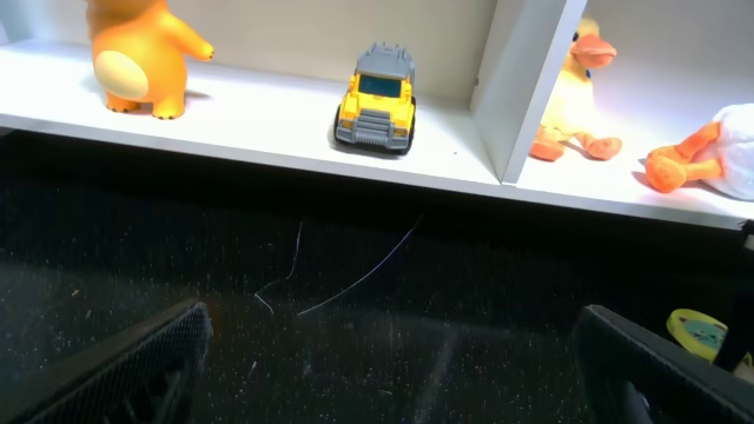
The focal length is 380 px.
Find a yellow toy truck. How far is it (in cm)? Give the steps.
Pixel: (375, 116)
Opposite edges: (347, 90), (414, 103)
Size in the image = sqrt((414 - 347)^2 + (103 - 90)^2) = 68 px
True size: about 5.6 cm
Distance = focal length * true size / size in the image = 380 * 5.6 / 68 = 31.3 cm
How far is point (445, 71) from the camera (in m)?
0.46
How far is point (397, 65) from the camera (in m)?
0.32
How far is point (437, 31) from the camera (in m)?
0.43
